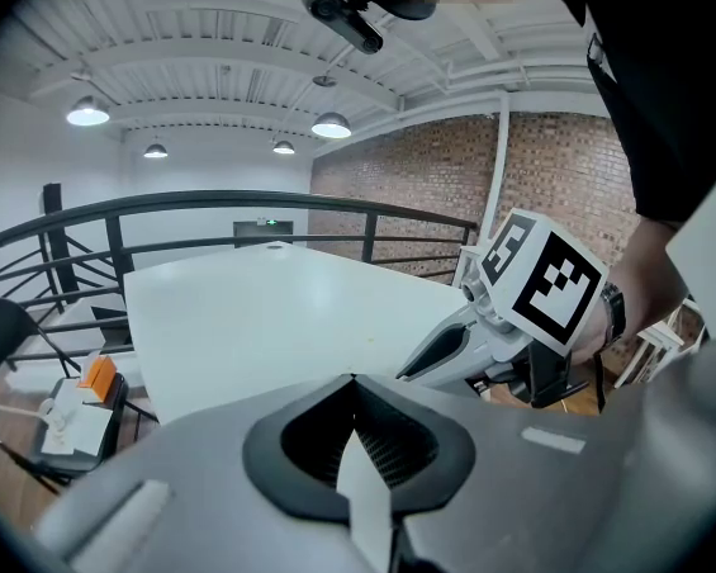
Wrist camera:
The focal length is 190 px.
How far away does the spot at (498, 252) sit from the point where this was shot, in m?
0.124 m.
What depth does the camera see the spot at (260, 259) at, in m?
0.566 m.
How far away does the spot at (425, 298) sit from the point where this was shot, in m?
0.451 m.
